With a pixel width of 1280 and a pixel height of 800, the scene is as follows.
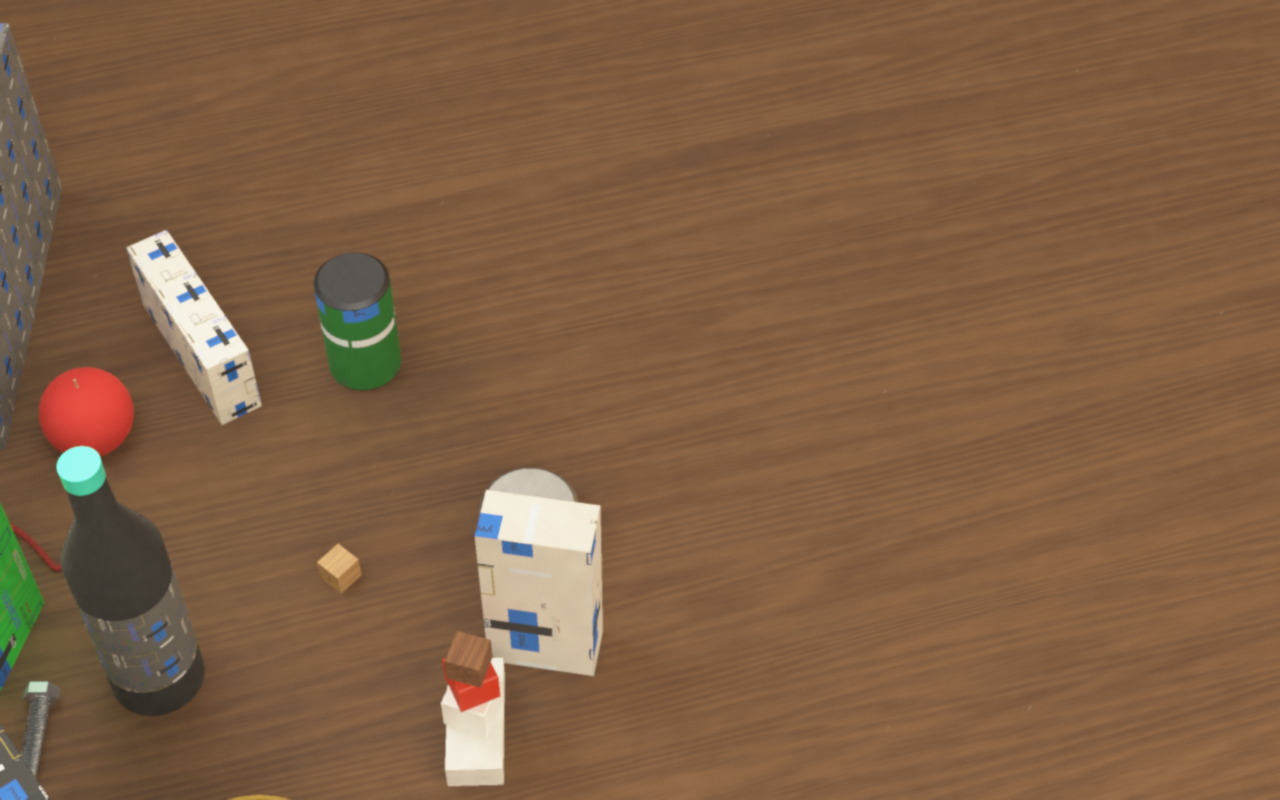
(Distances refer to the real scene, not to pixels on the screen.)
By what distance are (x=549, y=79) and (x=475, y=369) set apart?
0.381 metres

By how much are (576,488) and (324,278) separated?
285 mm

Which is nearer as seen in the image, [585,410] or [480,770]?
[480,770]

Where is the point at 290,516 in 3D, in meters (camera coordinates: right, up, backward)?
(-0.303, -0.101, -1.754)

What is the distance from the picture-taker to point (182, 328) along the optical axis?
177.2cm

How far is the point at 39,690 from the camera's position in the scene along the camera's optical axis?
1.622 meters

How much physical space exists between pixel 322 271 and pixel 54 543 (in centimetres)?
32.7

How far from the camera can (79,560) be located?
1477 millimetres

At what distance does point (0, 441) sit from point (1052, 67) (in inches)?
43.48

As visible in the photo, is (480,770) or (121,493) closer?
(480,770)

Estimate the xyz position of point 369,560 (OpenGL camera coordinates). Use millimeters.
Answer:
(-231, -137, -1727)

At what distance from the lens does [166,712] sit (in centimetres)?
163.6

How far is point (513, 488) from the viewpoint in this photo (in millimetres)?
1730

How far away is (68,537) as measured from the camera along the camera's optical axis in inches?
58.49

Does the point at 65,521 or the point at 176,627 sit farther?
the point at 65,521

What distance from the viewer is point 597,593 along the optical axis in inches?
63.05

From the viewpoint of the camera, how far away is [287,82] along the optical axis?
207.3 centimetres
